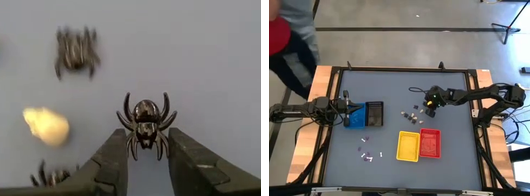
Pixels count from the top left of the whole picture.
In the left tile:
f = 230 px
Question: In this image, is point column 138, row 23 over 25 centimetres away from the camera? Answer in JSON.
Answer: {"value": false}

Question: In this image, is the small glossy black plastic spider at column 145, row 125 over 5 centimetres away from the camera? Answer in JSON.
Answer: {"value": true}

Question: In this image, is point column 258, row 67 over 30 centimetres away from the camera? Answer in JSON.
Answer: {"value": false}

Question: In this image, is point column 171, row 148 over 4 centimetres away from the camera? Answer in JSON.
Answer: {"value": true}

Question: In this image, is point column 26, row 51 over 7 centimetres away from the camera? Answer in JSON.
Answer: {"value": true}

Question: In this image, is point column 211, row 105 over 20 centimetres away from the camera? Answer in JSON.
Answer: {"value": false}

